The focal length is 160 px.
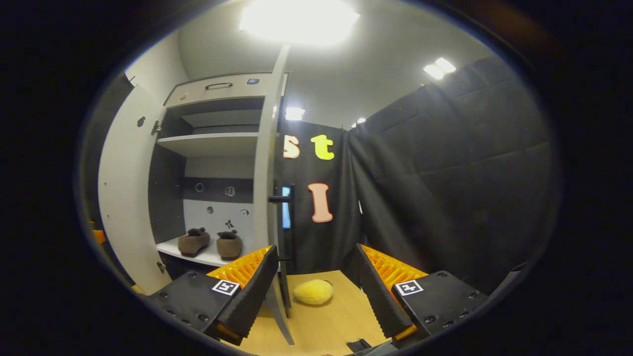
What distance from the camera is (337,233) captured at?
1.134 m

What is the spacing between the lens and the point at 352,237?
113.7 centimetres

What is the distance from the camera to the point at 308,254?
105.0 centimetres

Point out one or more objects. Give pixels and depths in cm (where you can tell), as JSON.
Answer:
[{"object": "wooden floor", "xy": [322, 322]}, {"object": "shoes", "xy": [229, 246], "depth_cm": 41.6}]

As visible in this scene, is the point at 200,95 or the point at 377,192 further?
the point at 377,192

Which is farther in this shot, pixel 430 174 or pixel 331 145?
pixel 331 145

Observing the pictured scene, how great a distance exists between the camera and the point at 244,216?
63.5 centimetres

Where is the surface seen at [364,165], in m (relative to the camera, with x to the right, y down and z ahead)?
(0.366, -0.142, 1.185)

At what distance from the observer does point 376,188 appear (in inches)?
41.62

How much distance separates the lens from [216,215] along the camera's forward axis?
1.972 ft

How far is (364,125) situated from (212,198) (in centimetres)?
122.1

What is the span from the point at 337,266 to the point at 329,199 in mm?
625

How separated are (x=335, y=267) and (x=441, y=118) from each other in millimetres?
1334

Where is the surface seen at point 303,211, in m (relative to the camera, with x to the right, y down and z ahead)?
(-0.095, 0.237, 1.094)

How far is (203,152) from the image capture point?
533 millimetres

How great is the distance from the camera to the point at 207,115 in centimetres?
49.8

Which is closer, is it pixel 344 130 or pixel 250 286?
pixel 250 286

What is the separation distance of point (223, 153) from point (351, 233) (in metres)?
1.049
